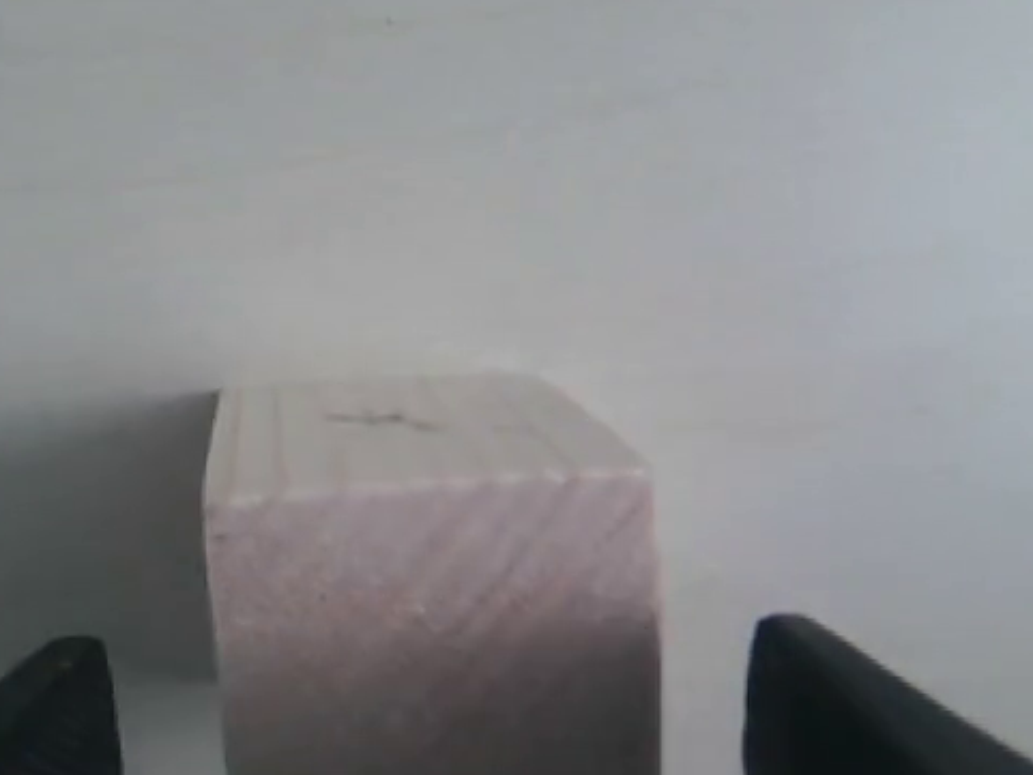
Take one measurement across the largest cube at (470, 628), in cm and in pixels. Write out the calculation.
Actual size ≈ 4.6 cm
Endpoints: (218, 649), (655, 614)
Size in the image = sqrt((655 - 218)^2 + (649 - 614)^2) = 438 px
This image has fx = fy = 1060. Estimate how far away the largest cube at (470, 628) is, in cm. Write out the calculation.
Depth = focal length * actual size / size in the image = 1060 * 4.6 / 438 = 11.1 cm
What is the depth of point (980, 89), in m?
0.17
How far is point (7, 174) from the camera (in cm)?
14.7
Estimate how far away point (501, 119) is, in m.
0.16
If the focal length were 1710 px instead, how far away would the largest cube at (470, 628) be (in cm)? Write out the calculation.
Depth = focal length * actual size / size in the image = 1710 * 4.6 / 438 = 18.0 cm
